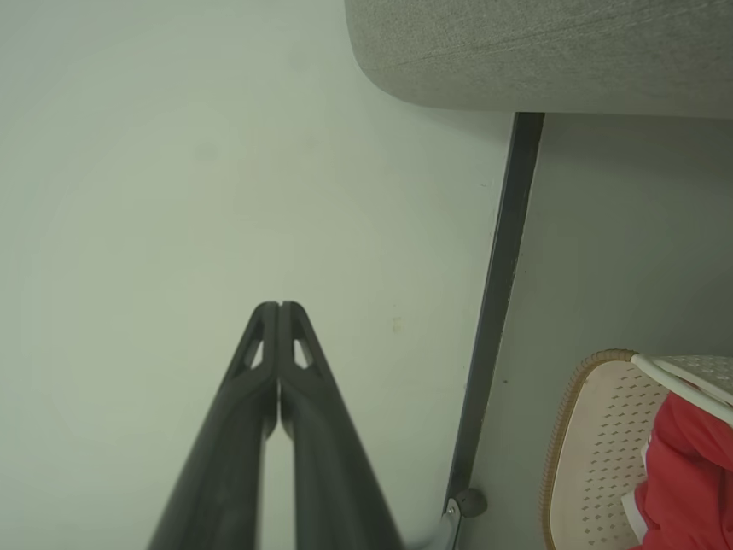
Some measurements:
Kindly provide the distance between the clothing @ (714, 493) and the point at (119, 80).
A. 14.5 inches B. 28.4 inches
B. 28.4 inches

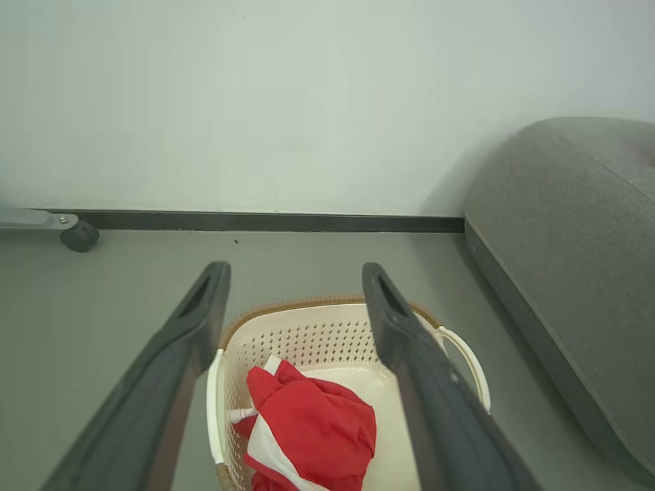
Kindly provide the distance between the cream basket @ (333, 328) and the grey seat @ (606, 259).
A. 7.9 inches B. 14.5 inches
B. 14.5 inches

